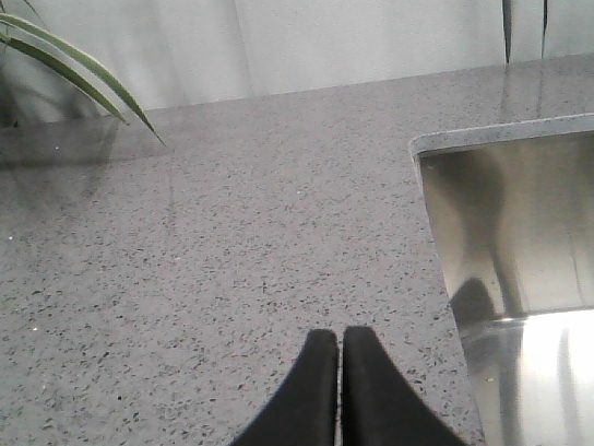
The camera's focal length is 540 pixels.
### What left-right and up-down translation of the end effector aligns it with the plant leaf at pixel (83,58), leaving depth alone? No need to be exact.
19 cm to the left, 5 cm up

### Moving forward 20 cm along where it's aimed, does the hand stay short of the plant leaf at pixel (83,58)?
Yes

